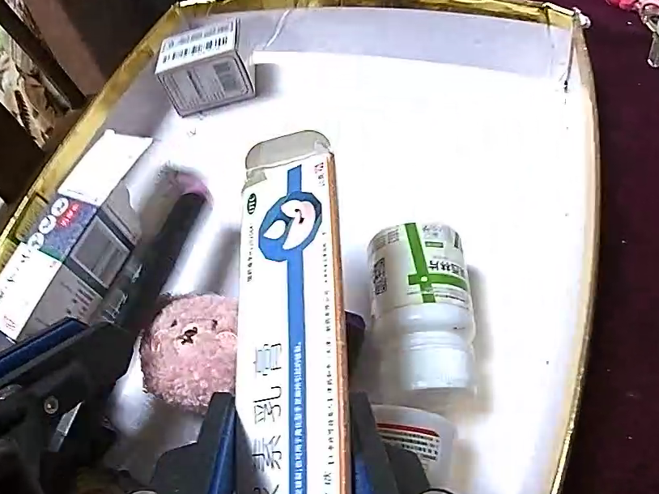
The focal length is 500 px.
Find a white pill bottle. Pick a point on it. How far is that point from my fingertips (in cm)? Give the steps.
Where the fingertips would meet: pixel (288, 422), depth ~ 12.9 cm
White pill bottle: pixel (420, 295), depth ~ 14.2 cm
Forward = object depth - fingertip depth = 14.2 - 12.9 = 1.3 cm
Right of the fingertips ~ 3.8 cm
Down from the fingertips ~ -3.3 cm
Straight-line distance = sqrt(forward**2 + right**2 + down**2) = sqrt(1.3**2 + 3.8**2 + (-3.3)**2) = 5.2 cm
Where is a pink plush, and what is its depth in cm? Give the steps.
Location: (190, 342)
Opposite edges: (187, 409), (189, 295)
Size in the image = sqrt((189 - 187)**2 + (409 - 295)**2) = 114 px
True size ~ 3.9 cm
Distance = focal length * true size / size in the image = 500 * 3.9 / 114 = 17.1 cm
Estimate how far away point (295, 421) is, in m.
0.099
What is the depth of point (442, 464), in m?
0.119
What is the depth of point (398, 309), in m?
0.143
